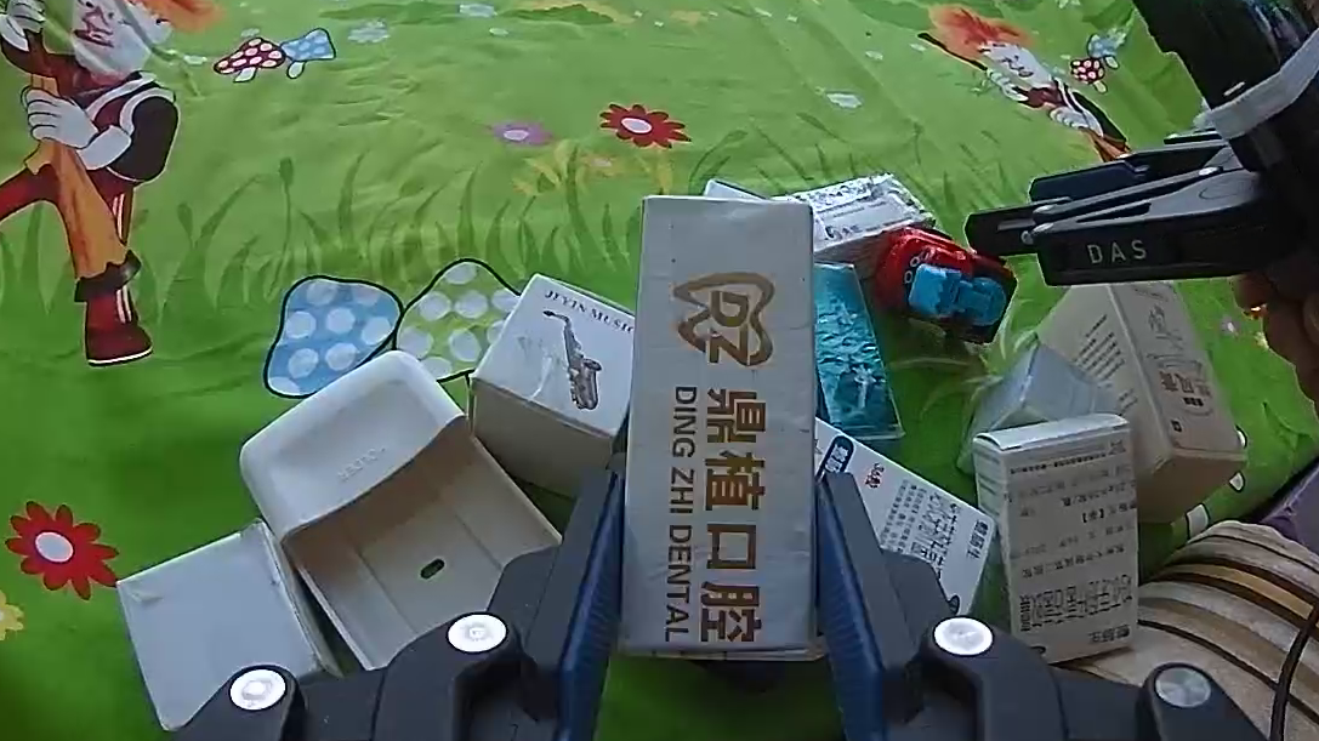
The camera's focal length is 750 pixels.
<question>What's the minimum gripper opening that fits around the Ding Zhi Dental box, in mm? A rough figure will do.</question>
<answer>29 mm</answer>
